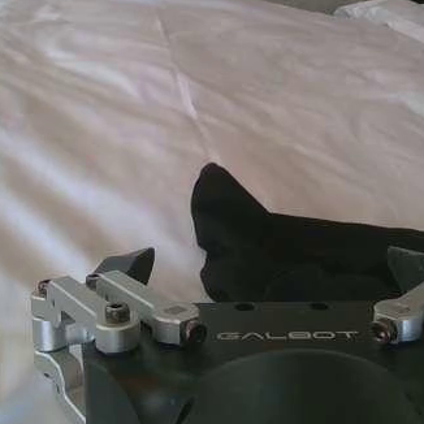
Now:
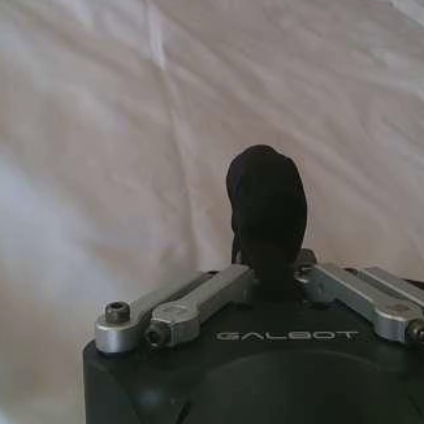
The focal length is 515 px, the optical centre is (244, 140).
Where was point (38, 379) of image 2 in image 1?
[156, 291]
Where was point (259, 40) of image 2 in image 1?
[265, 83]
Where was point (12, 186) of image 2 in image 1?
[116, 203]
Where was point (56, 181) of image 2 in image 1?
[141, 197]
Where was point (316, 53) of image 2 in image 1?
[314, 84]
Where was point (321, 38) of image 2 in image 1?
[318, 70]
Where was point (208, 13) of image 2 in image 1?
[222, 69]
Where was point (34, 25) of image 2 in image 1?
[101, 103]
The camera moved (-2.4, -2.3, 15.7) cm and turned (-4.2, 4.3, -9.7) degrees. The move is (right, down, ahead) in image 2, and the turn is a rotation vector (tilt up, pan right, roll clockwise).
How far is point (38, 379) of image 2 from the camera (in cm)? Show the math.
Same point in image 1: (156, 291)
Lens distortion: small
With the camera's turn undone = (156, 291) rotated by (4.2, -4.3, 9.7) degrees = (97, 233)
Shift in y = 233 - 379 = -146 px
Pixels from centre = 233 - 140 = 93 px
Depth = (focal length × move down - pixels from centre × move ahead) / shift = (515 × (-2.3) - 93 × 15.7) / (-146) = (-1184.5 - 1460.1) / (-146) = -2644.6 / (-146) = 18.1 cm
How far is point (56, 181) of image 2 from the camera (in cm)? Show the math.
Same point in image 1: (141, 197)
Lens distortion: small
With the camera's turn undone = (141, 197) rotated by (4.2, -4.3, 9.7) degrees = (96, 138)
Shift in y = 138 - 181 = -43 px
Pixels from centre = 138 - 140 = -2 px
Depth = (focal length × move down - pixels from centre × move ahead) / shift = (515 × (-2.3) - (-2) × 15.7) / (-43) = (-1184.5 - (-31.4)) / (-43) = -1153.1 / (-43) = 26.8 cm
